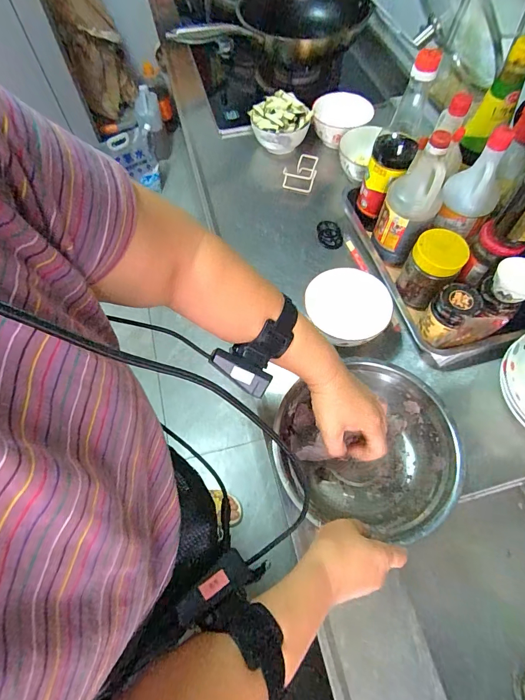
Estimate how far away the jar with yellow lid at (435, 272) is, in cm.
60.2
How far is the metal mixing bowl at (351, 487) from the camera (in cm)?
50.4
